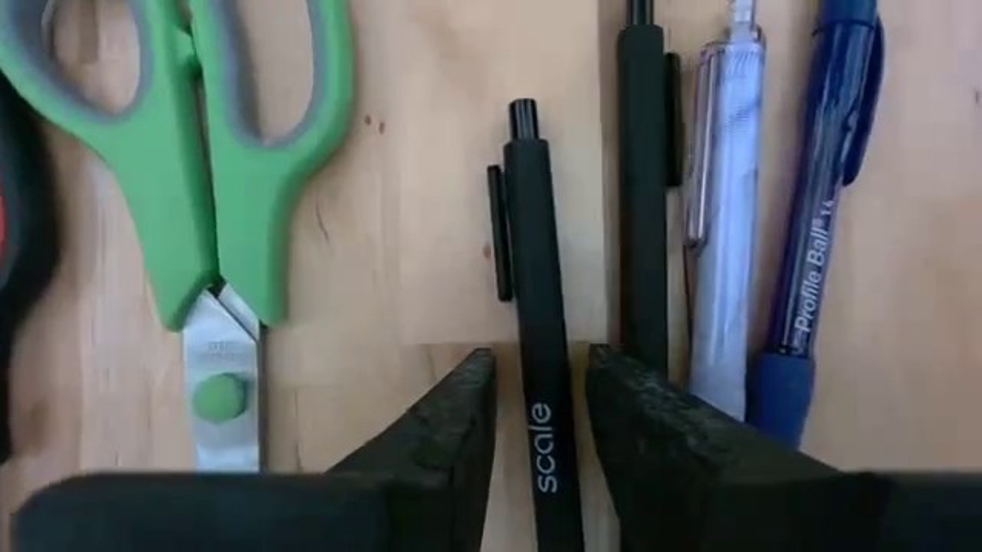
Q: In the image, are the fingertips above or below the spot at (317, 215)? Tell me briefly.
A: In the image, the fingertips are below the spot at (317, 215).
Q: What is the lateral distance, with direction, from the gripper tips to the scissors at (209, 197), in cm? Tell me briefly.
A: 6.8 cm left.
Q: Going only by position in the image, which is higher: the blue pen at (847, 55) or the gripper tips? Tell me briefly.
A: The blue pen at (847, 55) is higher in the image.
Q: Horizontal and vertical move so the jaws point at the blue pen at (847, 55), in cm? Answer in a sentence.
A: The move is 5.8 cm right and 6.3 cm up.
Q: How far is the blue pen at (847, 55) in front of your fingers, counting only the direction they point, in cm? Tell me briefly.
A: 0.9 cm ahead.
